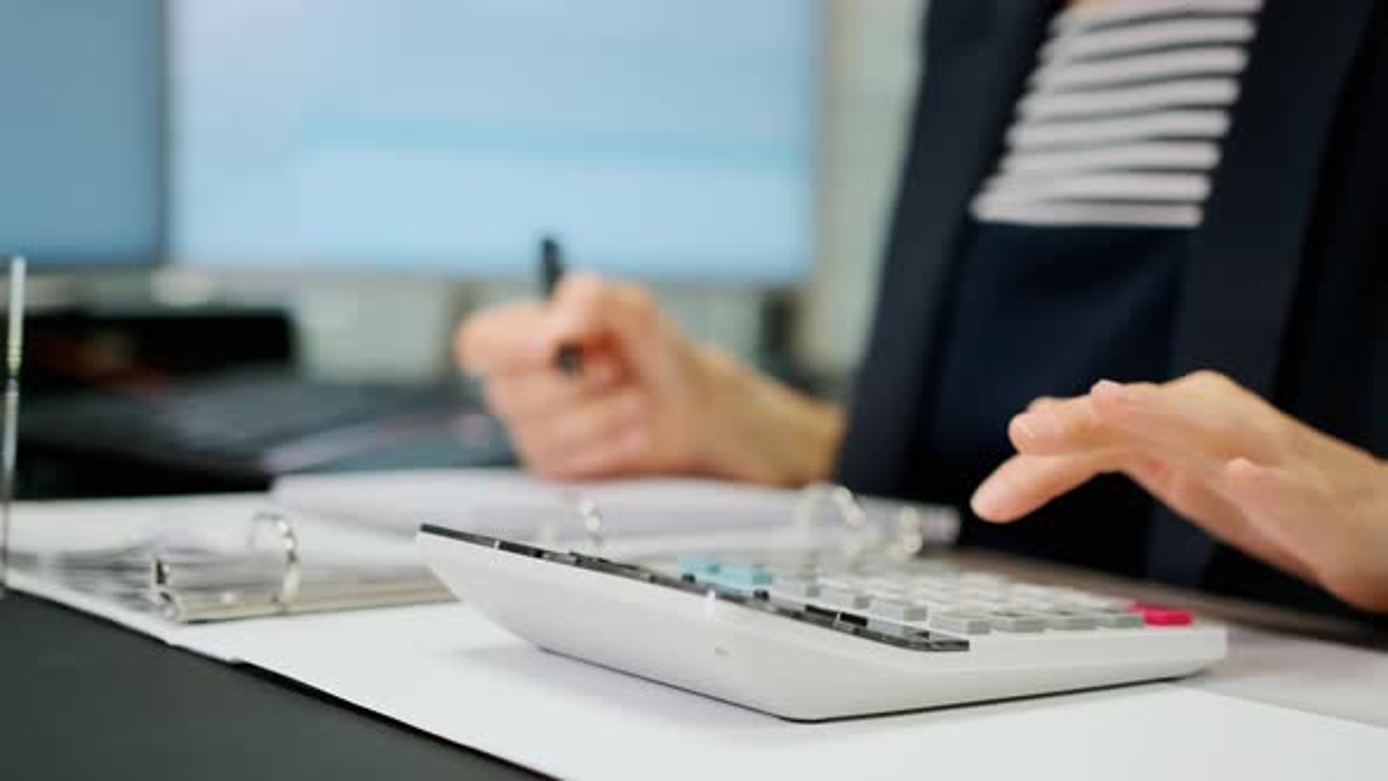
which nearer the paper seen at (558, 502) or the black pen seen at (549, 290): The paper.
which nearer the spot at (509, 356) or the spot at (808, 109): The spot at (509, 356).
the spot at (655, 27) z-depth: 115.3cm.
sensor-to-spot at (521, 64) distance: 109.6cm.
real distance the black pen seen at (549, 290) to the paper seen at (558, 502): 20.1cm.
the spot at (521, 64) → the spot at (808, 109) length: 20.6cm.
